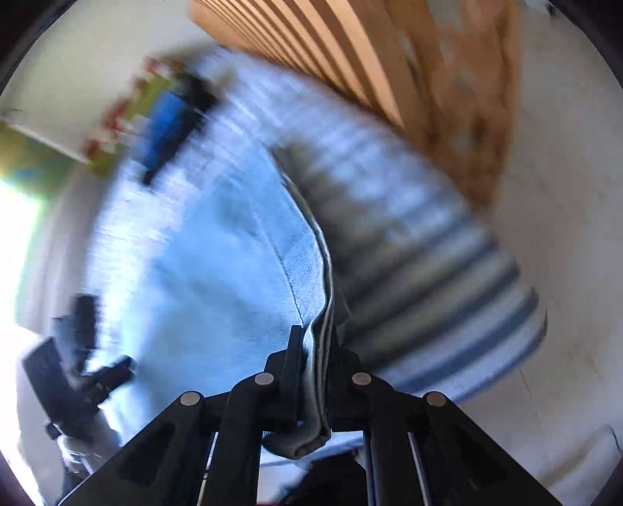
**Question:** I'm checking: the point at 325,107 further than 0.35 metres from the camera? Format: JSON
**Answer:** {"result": false}

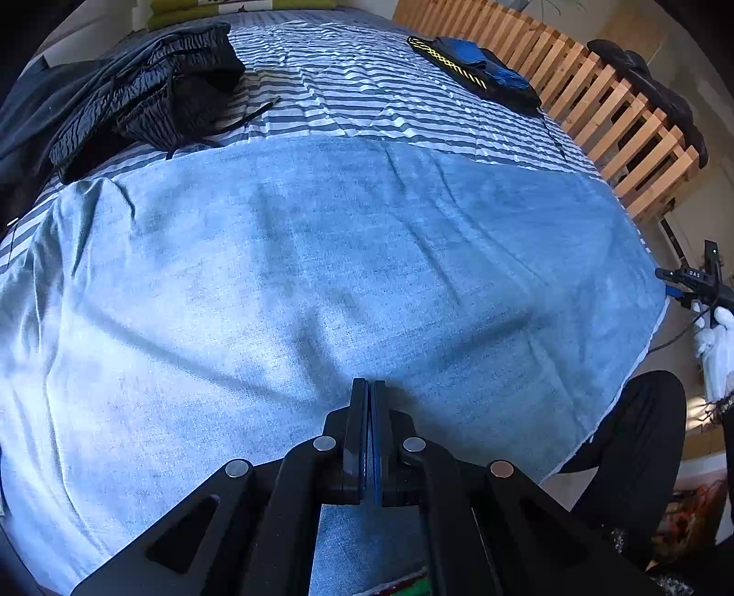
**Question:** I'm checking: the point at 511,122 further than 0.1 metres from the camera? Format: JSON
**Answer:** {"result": true}

